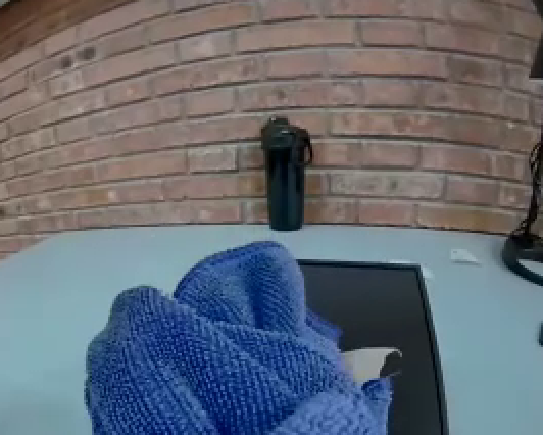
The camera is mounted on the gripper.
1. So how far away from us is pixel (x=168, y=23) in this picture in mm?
I'd say 634 millimeters.
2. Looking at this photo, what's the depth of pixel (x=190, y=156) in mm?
693 millimeters from the camera.
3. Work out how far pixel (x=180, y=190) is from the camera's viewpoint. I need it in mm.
712 millimeters.
